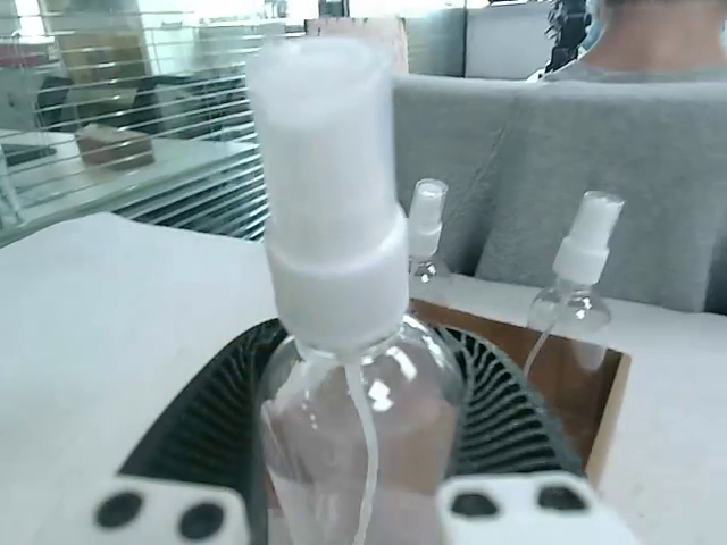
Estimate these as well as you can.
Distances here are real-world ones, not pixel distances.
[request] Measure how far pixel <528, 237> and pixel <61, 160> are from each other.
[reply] Approximately 761 millimetres
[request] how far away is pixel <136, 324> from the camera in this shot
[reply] Approximately 478 millimetres
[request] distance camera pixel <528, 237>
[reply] Approximately 461 millimetres
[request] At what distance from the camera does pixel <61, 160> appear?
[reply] Approximately 836 millimetres
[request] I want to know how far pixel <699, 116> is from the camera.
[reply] Approximately 369 millimetres
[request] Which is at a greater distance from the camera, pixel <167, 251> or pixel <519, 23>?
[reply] Pixel <519, 23>
